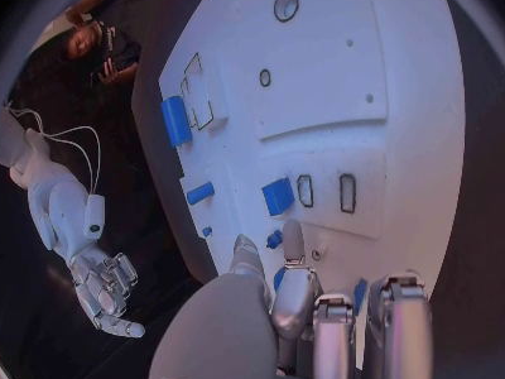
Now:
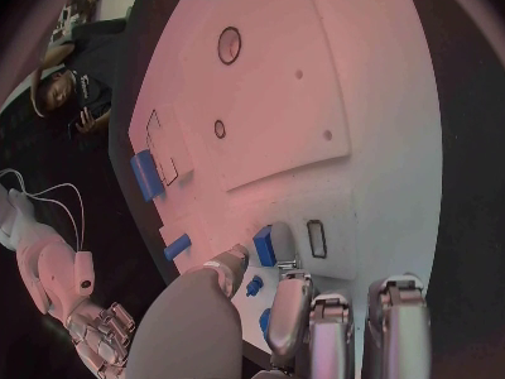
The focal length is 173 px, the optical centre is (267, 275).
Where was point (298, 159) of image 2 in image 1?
[340, 115]
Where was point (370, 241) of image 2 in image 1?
[397, 205]
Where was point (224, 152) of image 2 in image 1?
[266, 100]
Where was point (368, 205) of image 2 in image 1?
[398, 169]
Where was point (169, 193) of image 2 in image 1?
[196, 141]
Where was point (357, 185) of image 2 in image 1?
[390, 149]
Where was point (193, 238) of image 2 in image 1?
[217, 186]
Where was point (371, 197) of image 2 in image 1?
[402, 162]
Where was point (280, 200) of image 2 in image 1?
[317, 152]
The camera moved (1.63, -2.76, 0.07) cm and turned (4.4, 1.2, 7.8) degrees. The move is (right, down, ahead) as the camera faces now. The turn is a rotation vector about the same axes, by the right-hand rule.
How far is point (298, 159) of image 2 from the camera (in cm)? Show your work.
Same point in image 1: (340, 115)
Lens distortion: too large to triangulate
Estimated depth ~ 10.0 cm
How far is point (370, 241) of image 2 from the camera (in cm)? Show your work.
Same point in image 1: (397, 205)
Lens distortion: too large to triangulate
Estimated depth ~ 10.7 cm
